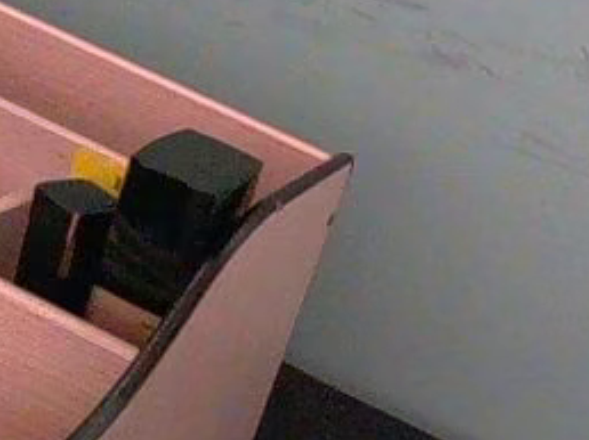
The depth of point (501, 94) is 15.2 in.
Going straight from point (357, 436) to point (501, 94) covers 6.6 in.
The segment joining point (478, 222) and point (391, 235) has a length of 1.7 in.
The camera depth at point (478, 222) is 16.0 in.
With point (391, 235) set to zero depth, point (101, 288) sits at -6.7 in.
